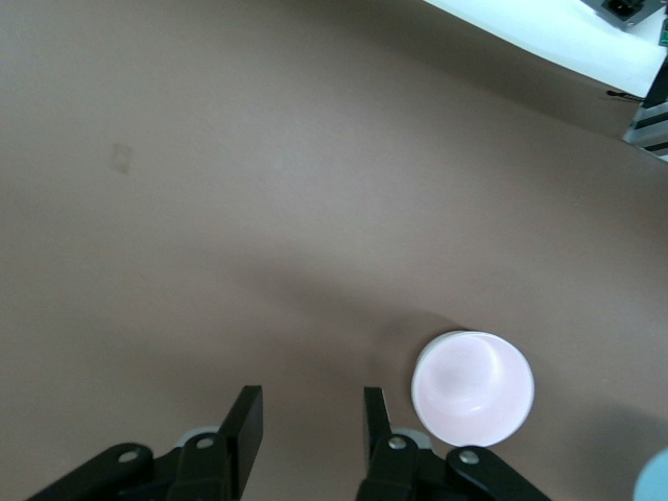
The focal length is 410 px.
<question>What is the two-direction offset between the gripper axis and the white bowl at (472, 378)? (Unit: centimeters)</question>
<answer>right 15.7, down 9.6</answer>
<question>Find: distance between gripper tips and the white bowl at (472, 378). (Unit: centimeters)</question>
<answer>32.5</answer>
